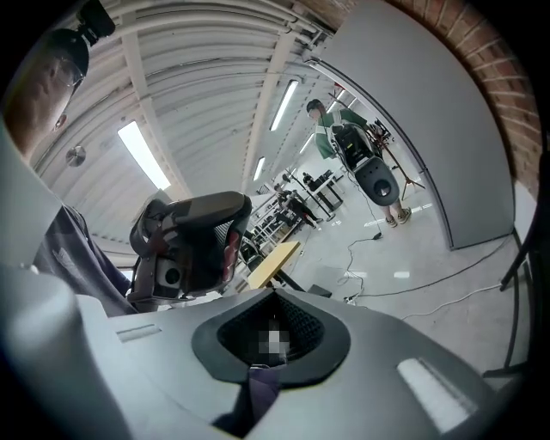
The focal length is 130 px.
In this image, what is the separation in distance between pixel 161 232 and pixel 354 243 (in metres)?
1.98

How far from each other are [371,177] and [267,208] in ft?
10.34

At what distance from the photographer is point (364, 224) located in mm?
1759

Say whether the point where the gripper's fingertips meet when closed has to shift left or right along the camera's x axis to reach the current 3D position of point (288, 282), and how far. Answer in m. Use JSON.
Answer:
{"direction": "right", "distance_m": 0.136}

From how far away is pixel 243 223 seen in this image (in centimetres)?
14.9

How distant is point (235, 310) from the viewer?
6.8 centimetres

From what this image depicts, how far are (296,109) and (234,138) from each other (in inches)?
74.57

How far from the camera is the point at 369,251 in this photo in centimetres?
130.3

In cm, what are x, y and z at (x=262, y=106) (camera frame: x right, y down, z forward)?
(-23.8, -213.2, 189.6)

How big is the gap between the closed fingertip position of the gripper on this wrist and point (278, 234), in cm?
380.4

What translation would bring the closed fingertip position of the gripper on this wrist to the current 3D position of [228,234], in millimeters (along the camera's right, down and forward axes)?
(-48, -41, 39)

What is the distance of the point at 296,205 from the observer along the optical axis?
3105mm

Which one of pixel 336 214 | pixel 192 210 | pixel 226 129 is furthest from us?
pixel 336 214

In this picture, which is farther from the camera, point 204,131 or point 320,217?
point 320,217

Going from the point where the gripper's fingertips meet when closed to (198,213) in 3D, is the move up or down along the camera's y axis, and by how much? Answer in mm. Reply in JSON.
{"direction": "up", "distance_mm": 63}

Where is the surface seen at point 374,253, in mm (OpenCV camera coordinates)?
(1085, 323, 1213)

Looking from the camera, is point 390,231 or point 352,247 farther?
point 352,247

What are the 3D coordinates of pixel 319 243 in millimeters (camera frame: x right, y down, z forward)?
(884, 405, 2544)

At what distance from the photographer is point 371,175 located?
0.99 meters

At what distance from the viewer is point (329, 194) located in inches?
143.99

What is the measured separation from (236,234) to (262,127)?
3046mm

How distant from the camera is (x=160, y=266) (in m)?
0.12

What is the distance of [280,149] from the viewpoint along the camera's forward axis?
3757 millimetres

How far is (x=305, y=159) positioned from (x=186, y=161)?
372.5 cm

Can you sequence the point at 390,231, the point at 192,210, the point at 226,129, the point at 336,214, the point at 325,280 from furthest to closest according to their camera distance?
the point at 336,214
the point at 226,129
the point at 325,280
the point at 390,231
the point at 192,210

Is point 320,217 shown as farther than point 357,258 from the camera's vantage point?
Yes

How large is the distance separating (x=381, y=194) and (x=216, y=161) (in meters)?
2.83
